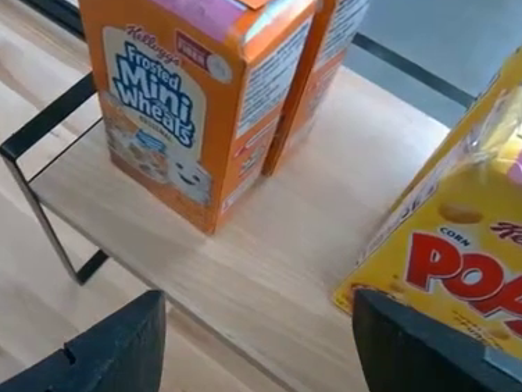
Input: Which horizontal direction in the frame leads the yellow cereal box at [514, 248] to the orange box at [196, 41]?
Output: left
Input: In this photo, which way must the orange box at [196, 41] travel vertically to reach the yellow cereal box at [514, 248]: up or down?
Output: down
